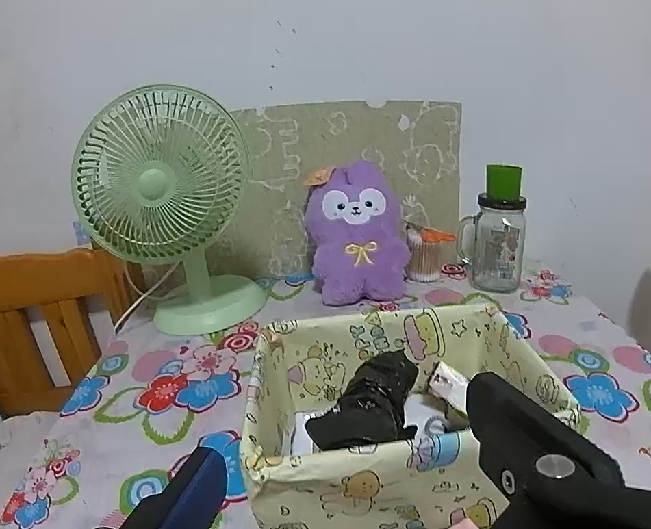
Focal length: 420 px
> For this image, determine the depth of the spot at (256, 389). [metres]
0.25
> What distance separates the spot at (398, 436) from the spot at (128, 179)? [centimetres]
39
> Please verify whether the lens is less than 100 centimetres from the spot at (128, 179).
Yes.
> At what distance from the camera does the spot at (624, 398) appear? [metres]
0.33
